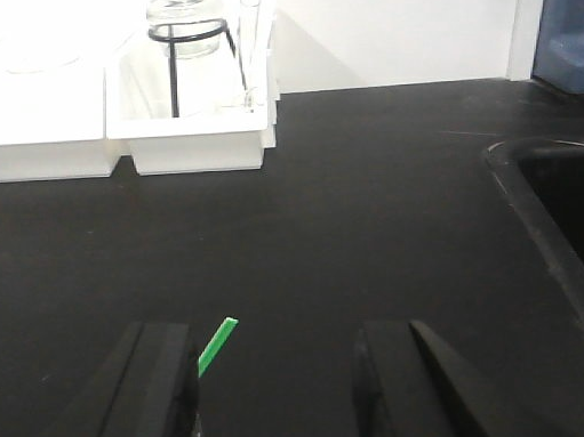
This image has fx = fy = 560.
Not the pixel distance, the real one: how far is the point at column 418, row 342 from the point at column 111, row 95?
about 497 mm
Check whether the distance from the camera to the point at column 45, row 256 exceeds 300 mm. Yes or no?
yes
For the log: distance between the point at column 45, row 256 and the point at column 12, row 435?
about 181 mm
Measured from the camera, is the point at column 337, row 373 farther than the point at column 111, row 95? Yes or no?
no
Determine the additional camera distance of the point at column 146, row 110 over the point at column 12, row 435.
about 261 mm
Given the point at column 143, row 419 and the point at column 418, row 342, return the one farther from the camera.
the point at column 418, row 342
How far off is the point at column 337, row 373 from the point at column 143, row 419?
about 274 mm
